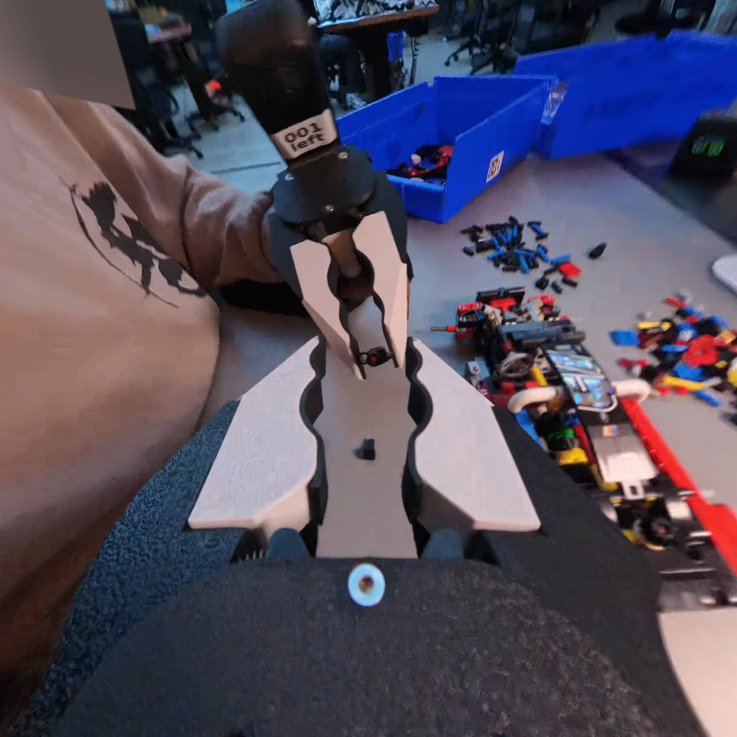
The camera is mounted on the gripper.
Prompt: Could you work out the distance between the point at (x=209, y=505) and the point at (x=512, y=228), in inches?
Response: 18 inches

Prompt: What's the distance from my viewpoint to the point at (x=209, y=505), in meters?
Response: 0.07 meters

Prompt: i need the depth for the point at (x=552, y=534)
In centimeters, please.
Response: 6 centimeters

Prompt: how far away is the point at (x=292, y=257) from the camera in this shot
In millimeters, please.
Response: 207 millimeters

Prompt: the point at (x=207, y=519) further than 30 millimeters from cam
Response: Yes

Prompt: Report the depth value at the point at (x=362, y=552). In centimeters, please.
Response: 19 centimeters

